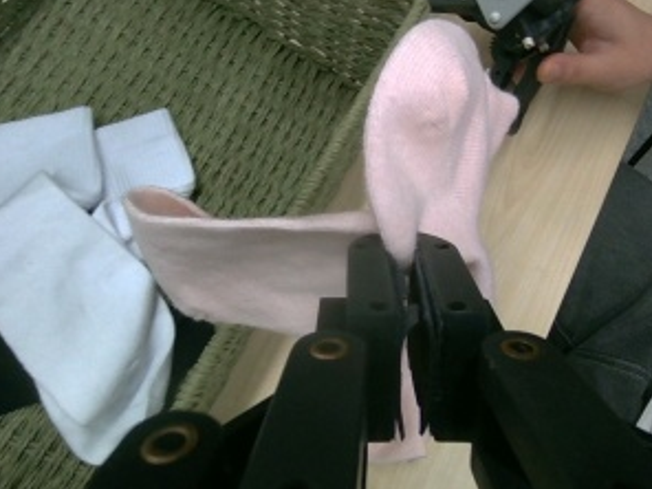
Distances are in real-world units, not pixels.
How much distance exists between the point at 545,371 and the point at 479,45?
0.371m

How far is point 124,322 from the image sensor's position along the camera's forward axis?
0.286 meters

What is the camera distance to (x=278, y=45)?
35.9cm

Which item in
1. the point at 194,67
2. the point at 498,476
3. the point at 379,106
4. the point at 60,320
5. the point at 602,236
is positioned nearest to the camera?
the point at 498,476

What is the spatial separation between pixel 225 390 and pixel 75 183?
0.531 ft

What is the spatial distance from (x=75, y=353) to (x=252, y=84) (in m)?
0.213

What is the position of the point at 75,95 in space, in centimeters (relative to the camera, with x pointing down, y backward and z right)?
(-10.3, -33.8, -17.2)

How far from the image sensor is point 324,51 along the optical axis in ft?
1.111

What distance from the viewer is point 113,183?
31.7cm

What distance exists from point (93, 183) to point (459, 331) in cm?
29.1

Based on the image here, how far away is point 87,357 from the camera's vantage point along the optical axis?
276 millimetres

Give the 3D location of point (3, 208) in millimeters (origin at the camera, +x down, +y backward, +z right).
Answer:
(-21, -290, -189)

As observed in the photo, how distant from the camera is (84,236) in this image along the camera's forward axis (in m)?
0.291

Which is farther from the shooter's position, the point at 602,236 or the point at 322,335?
the point at 602,236

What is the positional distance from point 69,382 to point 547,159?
0.365m

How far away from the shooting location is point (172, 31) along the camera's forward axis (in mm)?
353

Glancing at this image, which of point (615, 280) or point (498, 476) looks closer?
point (498, 476)

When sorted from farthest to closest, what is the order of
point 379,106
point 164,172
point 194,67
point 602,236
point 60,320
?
point 602,236, point 194,67, point 164,172, point 60,320, point 379,106

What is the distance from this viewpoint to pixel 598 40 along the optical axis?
0.303 metres

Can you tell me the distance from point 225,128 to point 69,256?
0.434ft

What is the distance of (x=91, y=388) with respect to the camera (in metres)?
0.270

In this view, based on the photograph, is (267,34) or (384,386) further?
(267,34)

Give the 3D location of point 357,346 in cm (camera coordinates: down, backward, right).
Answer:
(1.5, -7.1, 0.5)
